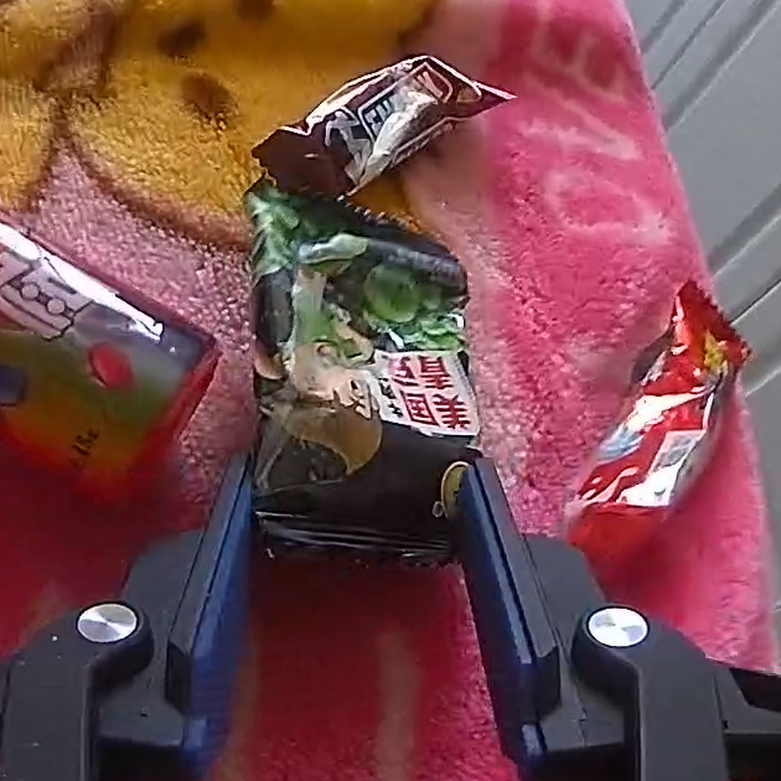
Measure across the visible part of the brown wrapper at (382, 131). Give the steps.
True size ~ 2.6 cm
Opposite edges: (350, 82), (403, 164)
Size in the image = sqrt((403 - 350)**2 + (164 - 82)**2) = 98 px
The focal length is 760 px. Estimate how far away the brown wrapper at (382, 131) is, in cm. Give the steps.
Depth = focal length * true size / size in the image = 760 * 2.6 / 98 = 20.2 cm
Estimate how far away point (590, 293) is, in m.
0.19
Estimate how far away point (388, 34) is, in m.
0.23
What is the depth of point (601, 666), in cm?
7.4
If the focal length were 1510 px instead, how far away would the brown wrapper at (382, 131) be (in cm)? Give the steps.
Depth = focal length * true size / size in the image = 1510 * 2.6 / 98 = 40.1 cm
